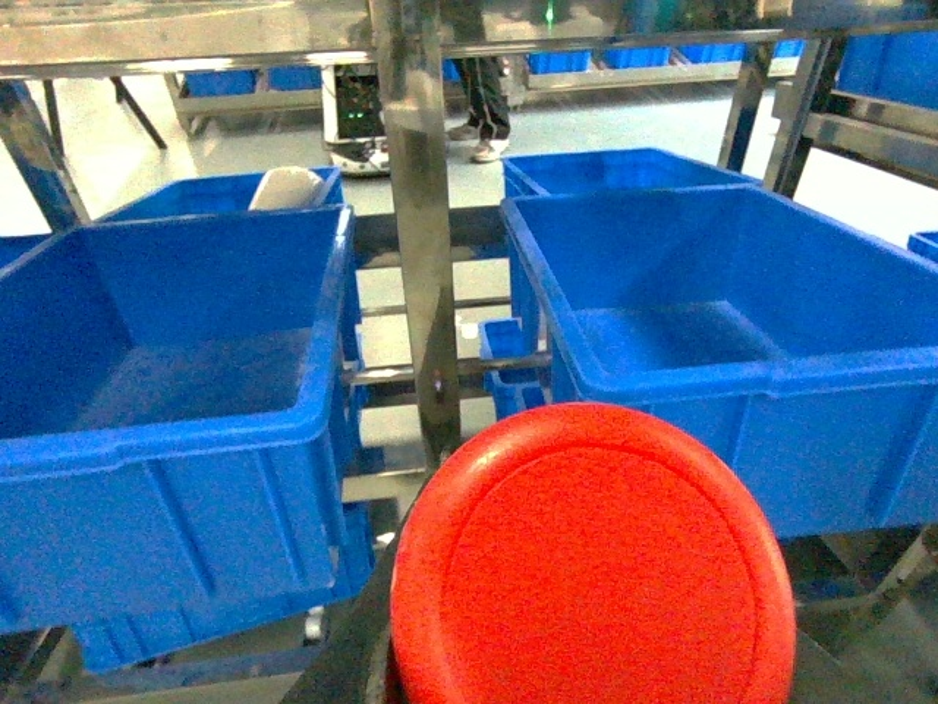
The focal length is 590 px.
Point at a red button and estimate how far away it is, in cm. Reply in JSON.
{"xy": [594, 563], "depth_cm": 6.4}
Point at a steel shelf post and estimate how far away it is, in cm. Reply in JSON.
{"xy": [418, 220], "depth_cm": 43.4}
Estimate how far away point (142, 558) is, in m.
0.397
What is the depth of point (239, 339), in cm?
81.8
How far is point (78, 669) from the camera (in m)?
0.913
